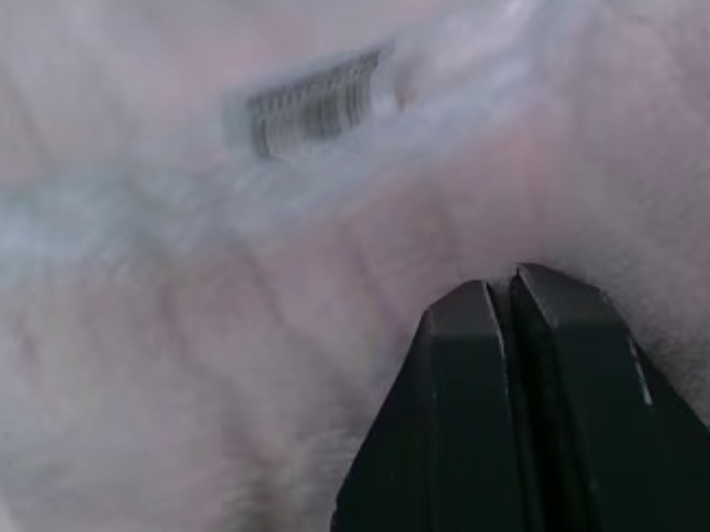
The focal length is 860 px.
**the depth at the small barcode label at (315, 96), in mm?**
approximately 114 mm

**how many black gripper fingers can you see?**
there are two black gripper fingers, side by side.

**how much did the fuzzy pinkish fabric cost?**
there's no way to tell the fabric's price from this photo.

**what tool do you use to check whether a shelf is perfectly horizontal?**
a spirit level

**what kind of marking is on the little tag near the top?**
it has a row of dark, barcode-like stripes on it.

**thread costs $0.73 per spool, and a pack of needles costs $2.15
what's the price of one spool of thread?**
a spool of thread costs $0.73.

